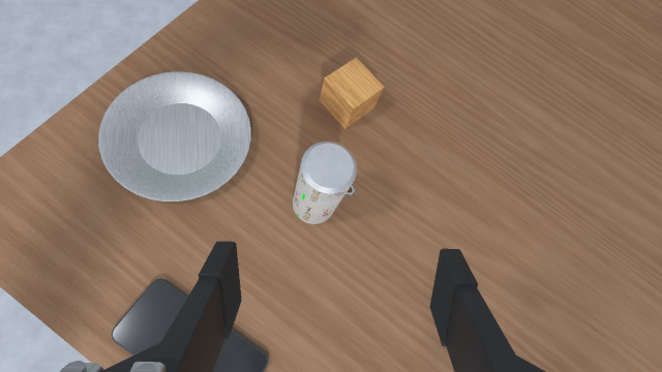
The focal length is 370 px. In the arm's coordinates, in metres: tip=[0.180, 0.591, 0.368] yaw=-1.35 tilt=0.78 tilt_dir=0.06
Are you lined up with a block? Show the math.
Block: pixel (350, 92)
Where the gripper would land, going straight down: (289, 300)
Error right in the image ≈ 0.055 m
Error up in the image ≈ 0.251 m
Image right, in the arm's axes = (cos(yaw), sin(yaw)) = (cos(-1.35), sin(-1.35)) = (0.219, -0.976)
Image up, in the arm's axes = (-sin(yaw), cos(yaw)) = (0.976, 0.219)
Move = error right × image right + error up × image up = 0.055 × (0.219, -0.976) + 0.251 × (0.976, 0.219) = (0.257, 0.001) m
New position = tip + move = (0.180, 0.591) + (0.257, 0.001) = (0.437, 0.592) m
Length of the move = √(0.257² + 0.001²) = 0.257 m
Lined up (within 0.02 m)? 0.257 ≥ 0.02, so no
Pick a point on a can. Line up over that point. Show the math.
Can: pixel (323, 181)
Where the gripper would land, going straight down: (289, 300)
Error right in the image ≈ 0.016 m
Error up in the image ≈ 0.101 m
Image right, in the arm's axes = (cos(yaw), sin(yaw)) = (cos(-1.35), sin(-1.35)) = (0.219, -0.976)
Image up, in the arm's axes = (-sin(yaw), cos(yaw)) = (0.976, 0.219)
Move = error right × image right + error up × image up = 0.016 × (0.219, -0.976) + 0.101 × (0.976, 0.219) = (0.102, 0.007) m
New position = tip + move = (0.180, 0.591) + (0.102, 0.007) = (0.282, 0.598) m
Length of the move = √(0.102² + 0.007²) = 0.102 m
Lined up to begin with (within 0.02 m)? 0.102 ≥ 0.02, so no
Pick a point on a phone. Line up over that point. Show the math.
Phone: pixel (157, 318)
Where the gripper would land, going straight down: (289, 300)
Error right in the image ≈ -0.138 m
Error up in the image ≈ -0.024 m
Image right, in the arm's axes = (cos(yaw), sin(yaw)) = (cos(-1.35), sin(-1.35)) = (0.219, -0.976)
Image up, in the arm's axes = (-sin(yaw), cos(yaw)) = (0.976, 0.219)
Move = error right × image right + error up × image up = -0.138 × (0.219, -0.976) + (-0.024) × (0.976, 0.219) = (-0.054, 0.129) m
New position = tip + move = (0.180, 0.591) + (-0.054, 0.129) = (0.126, 0.720) m
Length of the move = √((-0.054)² + 0.129²) = 0.140 m
Lined up to begin with (within 0.02 m)? 0.140 ≥ 0.02, so no
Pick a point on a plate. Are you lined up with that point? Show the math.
Plate: pixel (175, 136)
Where the gripper would land, going straight down: (289, 300)
Error right in the image ≈ -0.156 m
Error up in the image ≈ 0.190 m
Image right, in the arm's axes = (cos(yaw), sin(yaw)) = (cos(-1.35), sin(-1.35)) = (0.219, -0.976)
Image up, in the arm's axes = (-sin(yaw), cos(yaw)) = (0.976, 0.219)
Move = error right × image right + error up × image up = -0.156 × (0.219, -0.976) + 0.190 × (0.976, 0.219) = (0.151, 0.194) m
New position = tip + move = (0.180, 0.591) + (0.151, 0.194) = (0.331, 0.785) m
Length of the move = √(0.151² + 0.194²) = 0.246 m
Lined up (within 0.02 m)? 0.246 ≥ 0.02, so no
